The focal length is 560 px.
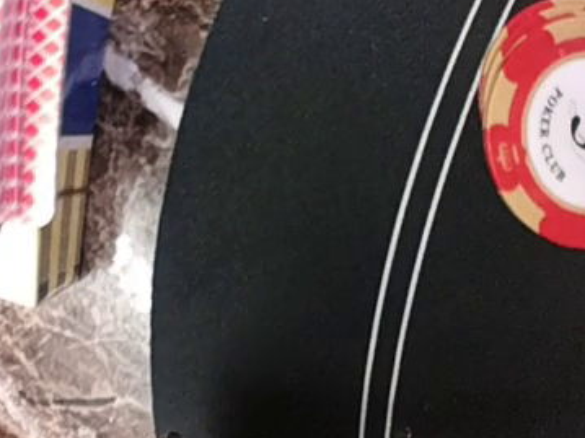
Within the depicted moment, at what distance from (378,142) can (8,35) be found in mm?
67

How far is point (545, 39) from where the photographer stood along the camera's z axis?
8.3 centimetres

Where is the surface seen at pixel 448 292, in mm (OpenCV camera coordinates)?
(30, 14, 105)

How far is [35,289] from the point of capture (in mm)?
94

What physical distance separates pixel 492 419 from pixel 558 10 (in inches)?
3.24

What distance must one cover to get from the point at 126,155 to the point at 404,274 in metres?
0.060

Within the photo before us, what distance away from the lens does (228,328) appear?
0.110m

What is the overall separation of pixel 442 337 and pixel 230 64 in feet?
0.220

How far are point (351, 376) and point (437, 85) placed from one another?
59mm

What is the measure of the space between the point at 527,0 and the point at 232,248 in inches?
2.93

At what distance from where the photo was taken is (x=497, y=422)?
10.8cm

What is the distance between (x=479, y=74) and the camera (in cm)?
9.7

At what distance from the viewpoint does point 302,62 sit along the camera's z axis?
0.100m

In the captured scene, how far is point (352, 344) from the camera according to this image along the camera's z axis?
108 millimetres

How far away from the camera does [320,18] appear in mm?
99

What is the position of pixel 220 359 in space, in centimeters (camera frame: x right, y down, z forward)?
(-1.5, 2.9, 11.1)

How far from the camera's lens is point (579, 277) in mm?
102

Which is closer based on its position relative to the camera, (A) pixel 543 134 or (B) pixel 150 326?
(A) pixel 543 134

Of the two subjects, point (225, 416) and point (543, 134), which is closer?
point (543, 134)

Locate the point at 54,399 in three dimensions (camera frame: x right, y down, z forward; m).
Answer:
(-0.056, 0.044, 0.120)
